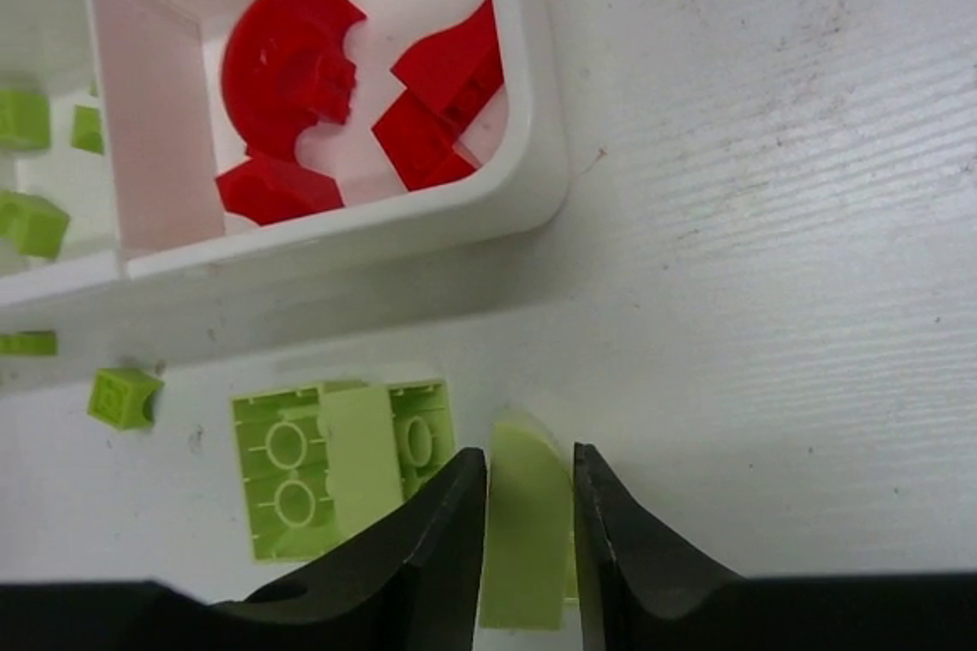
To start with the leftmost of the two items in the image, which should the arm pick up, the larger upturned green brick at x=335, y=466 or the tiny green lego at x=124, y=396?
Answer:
The tiny green lego.
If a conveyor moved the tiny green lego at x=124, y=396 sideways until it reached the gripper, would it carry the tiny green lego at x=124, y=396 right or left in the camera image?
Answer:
Right.
